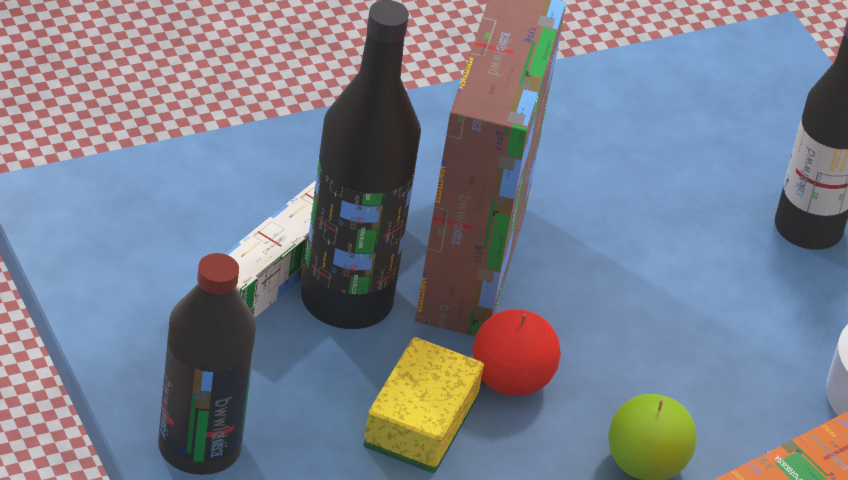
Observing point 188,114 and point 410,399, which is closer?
point 410,399

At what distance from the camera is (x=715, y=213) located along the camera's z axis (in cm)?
276.7

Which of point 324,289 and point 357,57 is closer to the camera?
point 324,289

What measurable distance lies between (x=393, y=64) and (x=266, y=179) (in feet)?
1.012

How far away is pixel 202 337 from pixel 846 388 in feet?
1.774

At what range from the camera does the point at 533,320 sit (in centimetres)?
255.6

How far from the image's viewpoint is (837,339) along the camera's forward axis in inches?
105.25

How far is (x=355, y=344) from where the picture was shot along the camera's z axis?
2602 mm

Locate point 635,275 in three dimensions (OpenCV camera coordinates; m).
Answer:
(0.176, 0.030, 2.700)

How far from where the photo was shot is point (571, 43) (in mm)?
3945

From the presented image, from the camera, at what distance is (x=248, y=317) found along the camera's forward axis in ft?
7.889

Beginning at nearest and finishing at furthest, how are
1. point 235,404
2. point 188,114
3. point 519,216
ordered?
point 235,404 < point 519,216 < point 188,114

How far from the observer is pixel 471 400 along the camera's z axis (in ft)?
8.368

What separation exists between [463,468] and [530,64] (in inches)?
12.53

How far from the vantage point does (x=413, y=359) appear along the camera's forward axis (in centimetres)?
254.0

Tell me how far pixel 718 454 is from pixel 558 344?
15.3 cm

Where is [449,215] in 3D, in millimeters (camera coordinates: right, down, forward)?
(20, -19, 2542)
